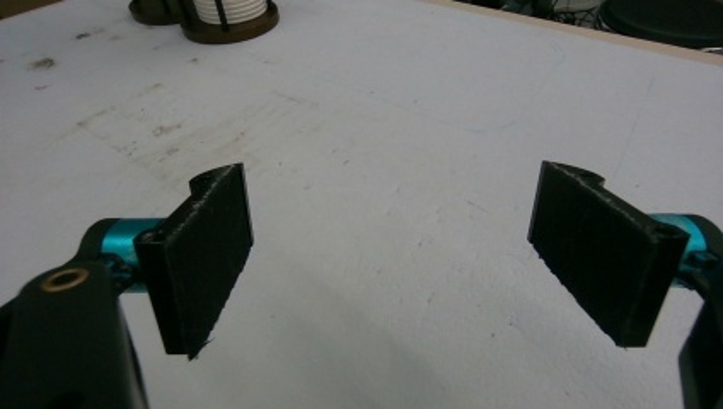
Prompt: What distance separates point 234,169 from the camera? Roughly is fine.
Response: 10 centimetres.

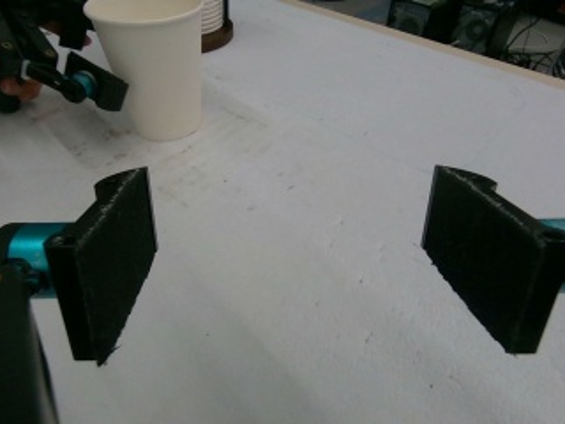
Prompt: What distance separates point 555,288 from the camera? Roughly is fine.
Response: 8 centimetres.

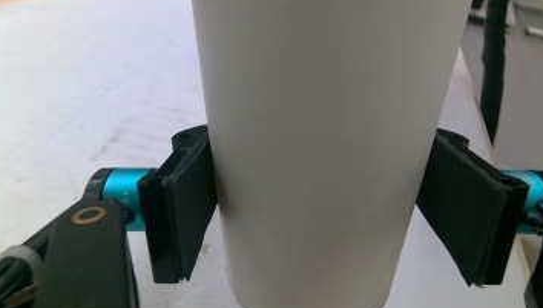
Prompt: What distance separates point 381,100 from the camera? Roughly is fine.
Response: 6 centimetres.

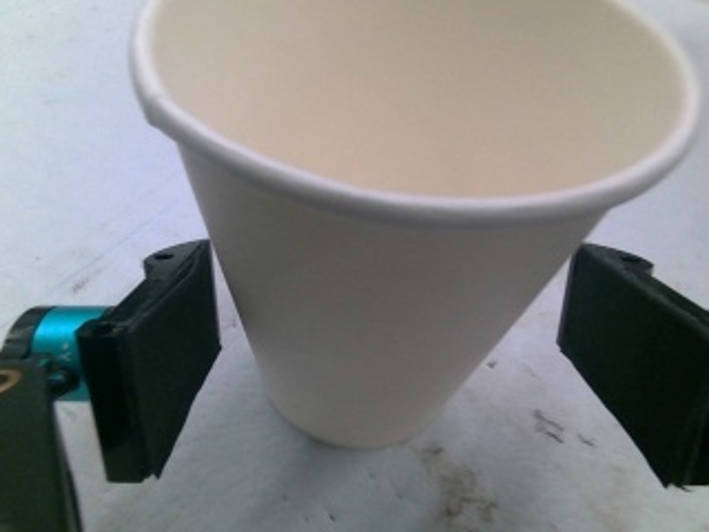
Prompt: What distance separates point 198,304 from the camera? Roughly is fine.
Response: 9 centimetres.

